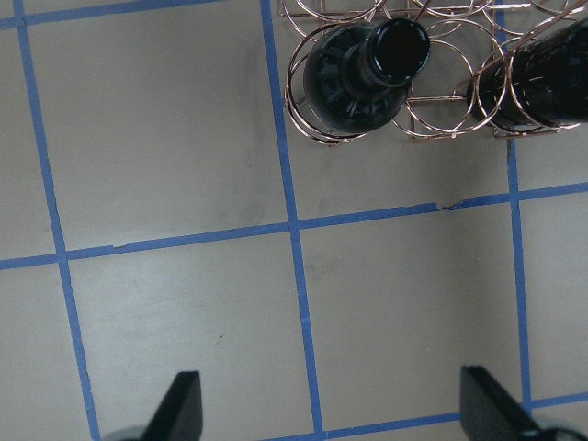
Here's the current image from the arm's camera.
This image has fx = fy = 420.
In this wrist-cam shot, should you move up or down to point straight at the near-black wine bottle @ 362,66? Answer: Up.
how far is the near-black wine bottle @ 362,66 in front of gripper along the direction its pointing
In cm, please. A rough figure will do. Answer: 6 cm.
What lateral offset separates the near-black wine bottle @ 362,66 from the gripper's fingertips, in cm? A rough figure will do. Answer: 2 cm right.
